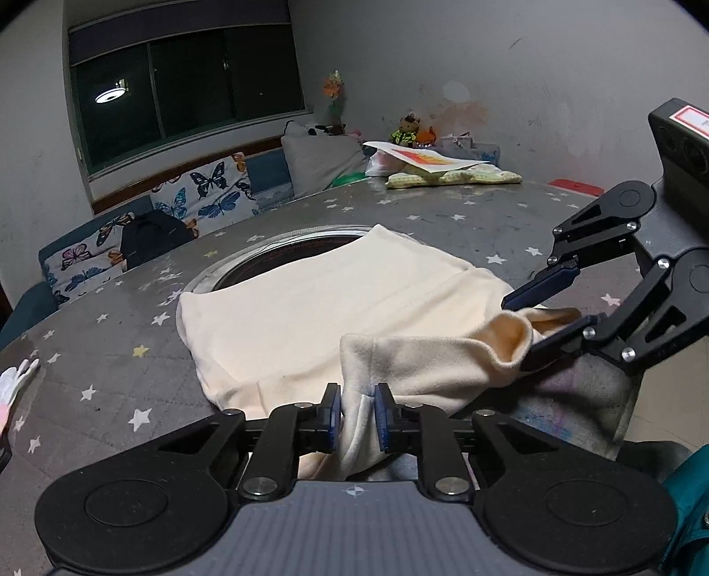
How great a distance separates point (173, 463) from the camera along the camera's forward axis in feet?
0.20

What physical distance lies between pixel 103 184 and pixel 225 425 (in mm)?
2588

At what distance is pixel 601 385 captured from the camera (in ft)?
0.60

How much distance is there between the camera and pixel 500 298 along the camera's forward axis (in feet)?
0.84

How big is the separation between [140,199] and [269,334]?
1.78m

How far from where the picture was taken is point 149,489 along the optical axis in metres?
0.05

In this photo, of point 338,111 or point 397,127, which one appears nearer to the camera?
point 397,127

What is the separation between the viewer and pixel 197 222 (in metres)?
1.62

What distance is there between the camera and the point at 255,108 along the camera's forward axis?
242.7cm

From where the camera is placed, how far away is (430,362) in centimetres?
17.1

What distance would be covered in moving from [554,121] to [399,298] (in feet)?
5.76

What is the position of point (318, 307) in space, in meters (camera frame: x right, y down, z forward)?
(-0.037, -0.005, 0.313)

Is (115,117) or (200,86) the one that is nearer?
(115,117)

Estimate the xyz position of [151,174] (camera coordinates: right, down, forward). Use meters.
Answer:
(-1.495, -1.000, 1.906)

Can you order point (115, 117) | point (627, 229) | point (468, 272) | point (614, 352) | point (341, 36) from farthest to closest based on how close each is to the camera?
1. point (341, 36)
2. point (115, 117)
3. point (468, 272)
4. point (627, 229)
5. point (614, 352)

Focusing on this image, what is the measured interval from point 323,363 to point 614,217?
22.4 cm

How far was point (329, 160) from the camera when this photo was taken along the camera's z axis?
2028 mm

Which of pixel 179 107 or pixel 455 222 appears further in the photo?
pixel 179 107

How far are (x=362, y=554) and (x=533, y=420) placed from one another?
0.17 m

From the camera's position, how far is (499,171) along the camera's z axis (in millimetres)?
703

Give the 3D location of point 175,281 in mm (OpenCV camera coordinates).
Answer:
(-270, -45, 436)

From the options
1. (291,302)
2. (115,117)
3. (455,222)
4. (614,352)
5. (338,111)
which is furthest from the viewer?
(338,111)

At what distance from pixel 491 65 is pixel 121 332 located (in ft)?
6.83
